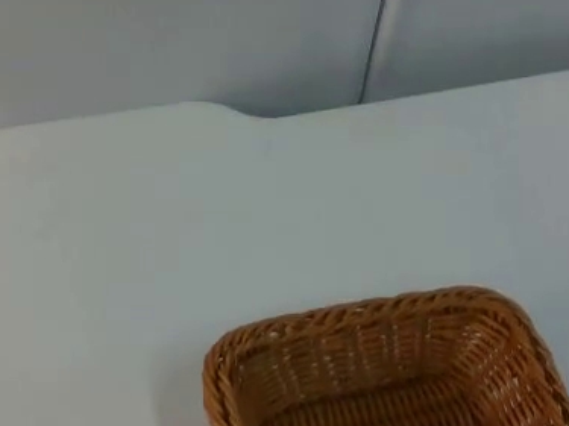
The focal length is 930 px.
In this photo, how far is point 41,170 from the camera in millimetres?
642

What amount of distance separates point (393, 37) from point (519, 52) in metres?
0.126

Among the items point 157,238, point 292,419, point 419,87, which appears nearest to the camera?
point 292,419

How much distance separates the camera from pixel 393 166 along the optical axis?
0.675 m

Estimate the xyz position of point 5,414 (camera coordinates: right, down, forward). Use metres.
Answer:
(-0.160, 0.116, 0.524)

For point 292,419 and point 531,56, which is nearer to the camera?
point 292,419

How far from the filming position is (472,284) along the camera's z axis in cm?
61.3

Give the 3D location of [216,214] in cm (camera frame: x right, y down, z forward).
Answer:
(-4.6, 0.1, 63.2)

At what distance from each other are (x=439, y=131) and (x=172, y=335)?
0.265 meters

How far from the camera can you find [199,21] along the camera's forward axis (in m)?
0.636

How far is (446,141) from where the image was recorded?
27.36 inches

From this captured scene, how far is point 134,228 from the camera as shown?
61.8 centimetres

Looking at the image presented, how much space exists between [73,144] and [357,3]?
22.2 centimetres

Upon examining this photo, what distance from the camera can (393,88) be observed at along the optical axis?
0.759 m

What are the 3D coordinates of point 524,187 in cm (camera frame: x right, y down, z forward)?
(17.0, -1.8, 67.3)

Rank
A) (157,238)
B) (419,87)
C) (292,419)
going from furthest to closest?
1. (419,87)
2. (157,238)
3. (292,419)

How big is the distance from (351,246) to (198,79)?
6.63 inches

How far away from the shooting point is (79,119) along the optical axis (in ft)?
2.219

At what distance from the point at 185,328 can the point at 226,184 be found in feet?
0.402

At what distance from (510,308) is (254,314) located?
157 mm

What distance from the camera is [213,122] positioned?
2.252ft

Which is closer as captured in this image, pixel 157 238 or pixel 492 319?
pixel 492 319
